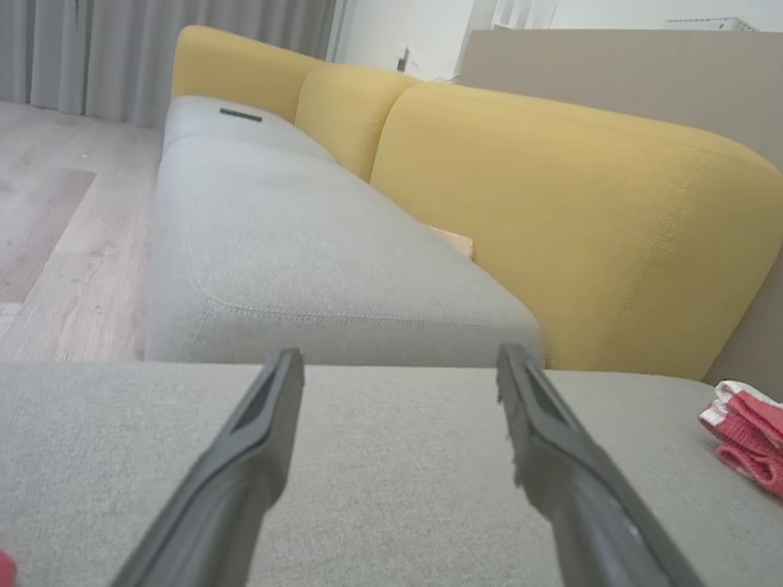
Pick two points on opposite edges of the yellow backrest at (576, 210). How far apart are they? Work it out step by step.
Actual size ≈ 45.3 cm
Edges: (548, 356), (596, 110)
Size in the image = √((596 − 548)² + (356 − 110)²) = 251 px
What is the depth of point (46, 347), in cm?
92.0
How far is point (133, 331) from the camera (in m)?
1.05
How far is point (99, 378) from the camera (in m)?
0.33
